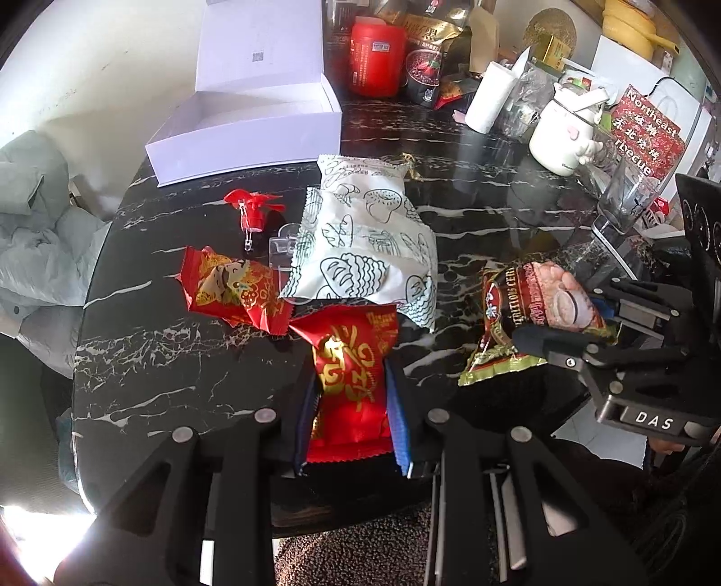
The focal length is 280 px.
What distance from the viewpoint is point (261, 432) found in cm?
7.0

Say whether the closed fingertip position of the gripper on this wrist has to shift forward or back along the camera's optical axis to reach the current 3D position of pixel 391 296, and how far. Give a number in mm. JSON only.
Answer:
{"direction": "forward", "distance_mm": 22}

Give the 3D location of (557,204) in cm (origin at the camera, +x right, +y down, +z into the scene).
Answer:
(28.7, -11.7, 29.5)

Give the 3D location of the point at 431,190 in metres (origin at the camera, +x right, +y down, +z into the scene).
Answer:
(0.083, -0.103, 0.271)

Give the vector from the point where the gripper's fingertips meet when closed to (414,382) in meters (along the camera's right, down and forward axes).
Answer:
(0.039, 0.023, 0.031)

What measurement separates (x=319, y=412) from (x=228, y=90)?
0.497 metres

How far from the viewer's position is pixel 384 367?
0.113 meters

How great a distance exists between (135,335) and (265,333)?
10.9 centimetres

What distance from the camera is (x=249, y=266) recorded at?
167 millimetres

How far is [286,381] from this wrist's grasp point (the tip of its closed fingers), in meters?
0.052

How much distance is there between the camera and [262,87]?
1.180ft

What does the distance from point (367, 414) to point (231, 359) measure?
100 mm

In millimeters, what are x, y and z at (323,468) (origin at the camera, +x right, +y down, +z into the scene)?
(-16, 100, 131)

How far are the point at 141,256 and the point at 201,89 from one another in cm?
34.0

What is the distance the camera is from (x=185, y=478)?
0.047 meters

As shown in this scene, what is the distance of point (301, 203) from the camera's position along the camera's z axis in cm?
24.5

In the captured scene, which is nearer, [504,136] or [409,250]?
[409,250]

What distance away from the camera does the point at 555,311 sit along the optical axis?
120mm

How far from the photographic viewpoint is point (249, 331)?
6.81 inches

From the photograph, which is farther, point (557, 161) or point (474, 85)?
point (474, 85)

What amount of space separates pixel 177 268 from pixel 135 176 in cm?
22.7

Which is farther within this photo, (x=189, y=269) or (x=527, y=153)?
(x=527, y=153)

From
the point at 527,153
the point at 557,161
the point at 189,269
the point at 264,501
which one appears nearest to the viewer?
the point at 264,501

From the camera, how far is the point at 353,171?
0.678 feet

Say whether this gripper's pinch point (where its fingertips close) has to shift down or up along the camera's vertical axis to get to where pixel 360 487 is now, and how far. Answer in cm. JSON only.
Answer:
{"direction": "down", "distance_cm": 7.6}

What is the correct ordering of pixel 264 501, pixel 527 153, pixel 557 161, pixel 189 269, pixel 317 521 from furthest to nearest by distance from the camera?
pixel 527 153, pixel 557 161, pixel 189 269, pixel 317 521, pixel 264 501

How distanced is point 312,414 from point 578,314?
0.144 metres
